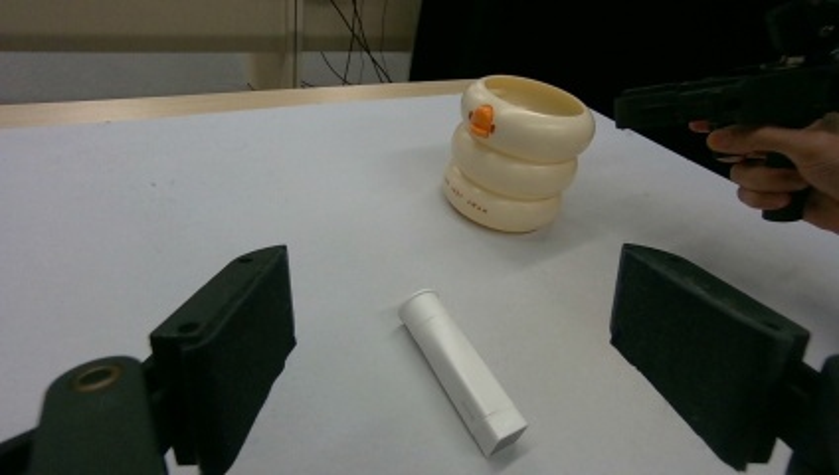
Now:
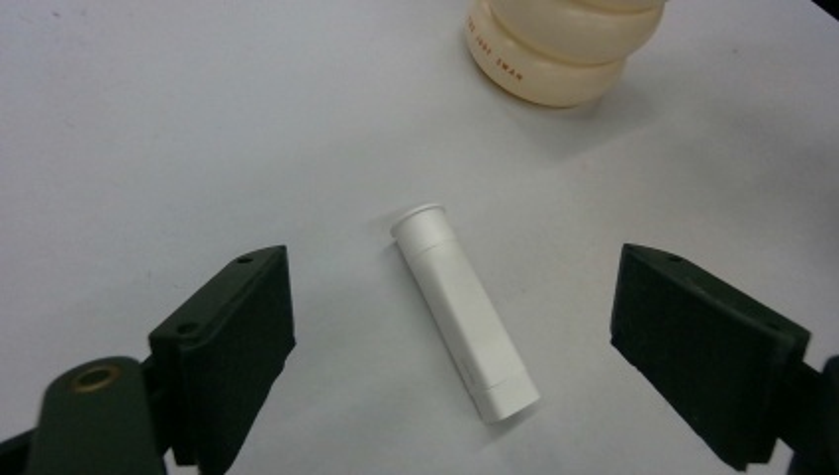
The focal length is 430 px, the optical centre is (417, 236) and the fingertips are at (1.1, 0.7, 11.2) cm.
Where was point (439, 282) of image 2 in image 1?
[438, 341]
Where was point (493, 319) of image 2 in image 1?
[483, 367]
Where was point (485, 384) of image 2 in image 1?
[482, 414]
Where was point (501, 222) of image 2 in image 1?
[484, 310]
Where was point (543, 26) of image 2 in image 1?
[497, 175]
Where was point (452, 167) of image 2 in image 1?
[441, 273]
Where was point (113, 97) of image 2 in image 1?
[189, 233]
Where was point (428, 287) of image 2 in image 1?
[430, 349]
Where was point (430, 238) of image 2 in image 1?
[428, 312]
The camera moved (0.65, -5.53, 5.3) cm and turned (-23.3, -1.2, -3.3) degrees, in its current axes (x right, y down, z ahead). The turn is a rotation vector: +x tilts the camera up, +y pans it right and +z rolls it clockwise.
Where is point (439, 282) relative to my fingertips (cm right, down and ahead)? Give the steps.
Match in image 1: (438, 341)
Lens distortion: small
With the camera's turn undone = (438, 341) rotated by (23.3, 1.2, 3.3) degrees = (446, 165)
Parallax in y = 165 - 282 = -117 px
Pixels from centre = 165 - 236 = -71 px
Depth = (focal length * move down - pixels from centre * move ahead) / parallax = (430 * (-5.53) - (-71) * 5.3) / (-117) = (-2377.9 - (-376.3)) / (-117) = -2001.6 / (-117) = 17.1 cm
Right of the camera = (x - centre x) * depth / focal length = (439 - 417) * 17.1 / 430 = 0.9 cm
Down from the camera = (y - centre y) * depth / focal length = (282 - 236) * 17.1 / 430 = 1.8 cm
From the fingertips = (right, down, depth) - fingertips = (0.9, 1.8, 17.1) - (1.1, 0.7, 11.2) = (-0.2, 1.1, 5.9) cm
Between the fingers? no
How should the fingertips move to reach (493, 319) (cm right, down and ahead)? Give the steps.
Match in image 1: (483, 367)
Lens distortion: small
With the camera's turn undone = (483, 367) rotated by (23.3, 1.2, 3.3) degrees = (487, 192)
Parallax in y = 192 - 319 = -127 px
Pixels from centre = 192 - 236 = -44 px
Depth = (focal length * move down - pixels from centre * move ahead) / parallax = (430 * (-5.53) - (-44) * 5.3) / (-127) = (-2377.9 - (-233.2)) / (-127) = -2144.7 / (-127) = 16.9 cm
Right of the camera = (x - centre x) * depth / focal length = (493 - 417) * 16.9 / 430 = 3.0 cm
Down from the camera = (y - centre y) * depth / focal length = (319 - 236) * 16.9 / 430 = 3.3 cm
From the fingertips = (right, down, depth) - fingertips = (3.0, 3.3, 16.9) - (1.1, 0.7, 11.2) = (1.9, 2.6, 5.7) cm
Between the fingers? no
